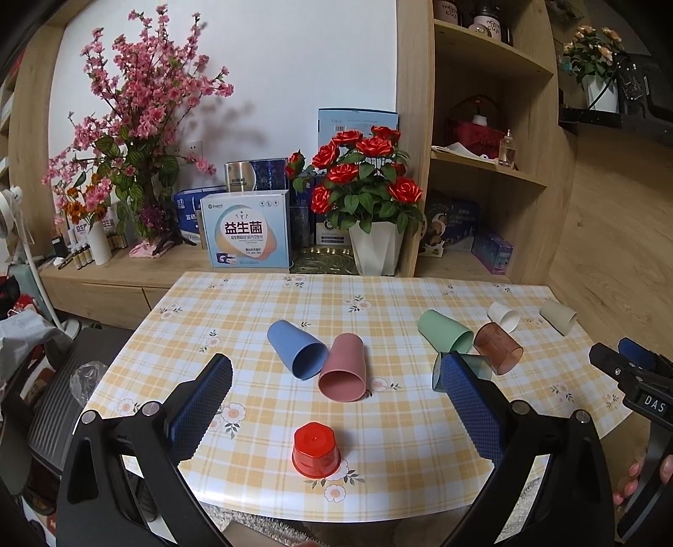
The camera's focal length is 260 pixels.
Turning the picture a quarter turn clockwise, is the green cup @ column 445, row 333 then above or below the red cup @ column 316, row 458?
below

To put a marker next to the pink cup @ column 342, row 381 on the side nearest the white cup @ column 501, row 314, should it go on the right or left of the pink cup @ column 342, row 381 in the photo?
right

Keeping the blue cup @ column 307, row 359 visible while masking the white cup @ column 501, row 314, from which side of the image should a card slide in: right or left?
right

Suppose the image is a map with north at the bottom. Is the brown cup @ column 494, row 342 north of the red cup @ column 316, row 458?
no

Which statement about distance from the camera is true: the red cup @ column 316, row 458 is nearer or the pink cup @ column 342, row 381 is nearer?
the red cup is nearer

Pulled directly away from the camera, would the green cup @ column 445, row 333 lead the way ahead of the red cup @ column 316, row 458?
yes

